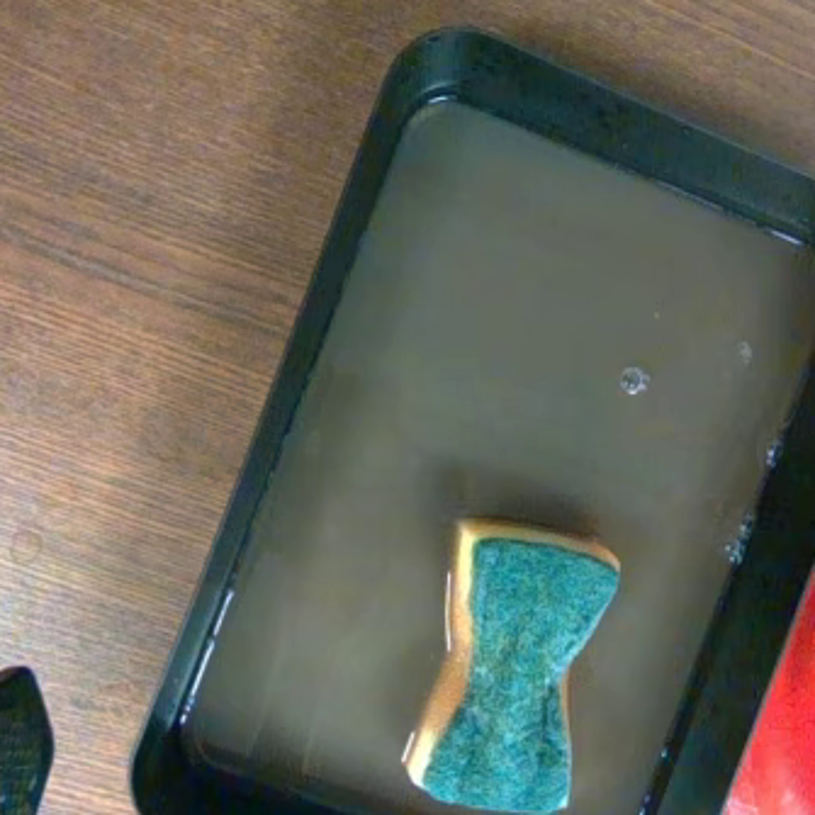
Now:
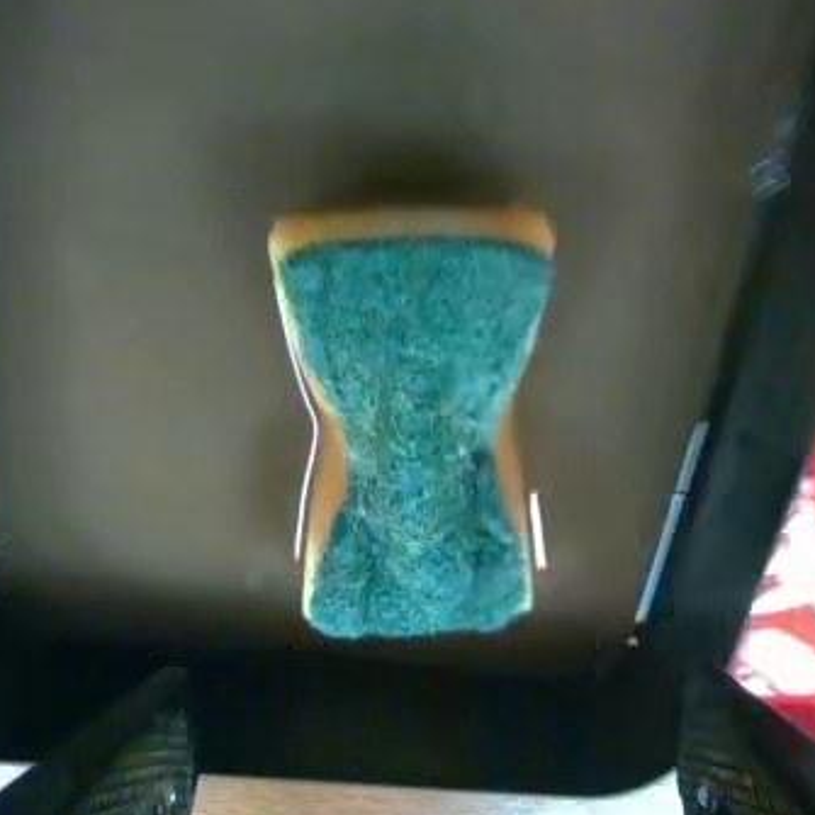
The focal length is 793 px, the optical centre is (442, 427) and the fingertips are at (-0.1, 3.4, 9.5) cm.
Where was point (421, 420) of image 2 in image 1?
[533, 652]
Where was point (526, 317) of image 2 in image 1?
[600, 603]
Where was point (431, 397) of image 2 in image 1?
[541, 639]
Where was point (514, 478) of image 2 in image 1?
[565, 711]
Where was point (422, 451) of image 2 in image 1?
[529, 671]
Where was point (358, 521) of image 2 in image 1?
[472, 716]
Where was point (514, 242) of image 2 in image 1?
[600, 559]
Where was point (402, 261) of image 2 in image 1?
[543, 556]
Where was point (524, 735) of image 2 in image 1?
out of view
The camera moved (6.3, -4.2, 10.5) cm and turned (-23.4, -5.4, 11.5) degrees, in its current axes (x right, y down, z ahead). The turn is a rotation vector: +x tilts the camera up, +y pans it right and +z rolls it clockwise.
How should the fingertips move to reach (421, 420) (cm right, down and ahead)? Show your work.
Same point in image 1: (533, 652)
Lens distortion: small
Without the rotation = (533, 652) rotated by (23.4, 5.4, -11.5) degrees = (617, 295)
Parallax in x = 617 − 421 = 196 px
Pixels from centre = 617 − 442 = 175 px
Depth = (focal length × move right − pixels from centre × move ahead) / parallax = (793 × 6.3 − 175 × 10.5) / 196 = (4995.9 − 1837.5) / 196 = 3158.4 / 196 = 16.1 cm
Right of the camera = (x − centre x) × depth / focal length = (421 − 442) × 16.1 / 793 = -0.4 cm
Down from the camera = (y − centre y) × depth / focal length = (420 − 427) × 16.1 / 793 = -0.1 cm
From the fingertips = (right, down, depth) − fingertips = (-0.4, -0.1, 16.1) − (-0.1, 3.4, 9.5) = (-0.3, -3.5, 6.6) cm
Between the fingers? no
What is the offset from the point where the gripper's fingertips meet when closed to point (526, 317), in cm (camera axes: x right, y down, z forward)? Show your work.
Same point in image 1: (600, 603)
Lens distortion: small
Without the rotation = (600, 603) rotated by (23.4, 5.4, -11.5) degrees = (680, 233)
Parallax in x = 680 − 526 = 154 px
Pixels from centre = 680 − 442 = 238 px
Depth = (focal length × move right − pixels from centre × move ahead) / parallax = (793 × 6.3 − 238 × 10.5) / 154 = (4995.9 − 2499) / 154 = 2496.9 / 154 = 16.2 cm
Right of the camera = (x − centre x) × depth / focal length = (526 − 442) × 16.2 / 793 = 1.7 cm
Down from the camera = (y − centre y) × depth / focal length = (317 − 427) × 16.2 / 793 = -2.2 cm
From the fingertips = (right, down, depth) − fingertips = (1.7, -2.2, 16.2) − (-0.1, 3.4, 9.5) = (1.8, -5.6, 6.7) cm
Between the fingers? no
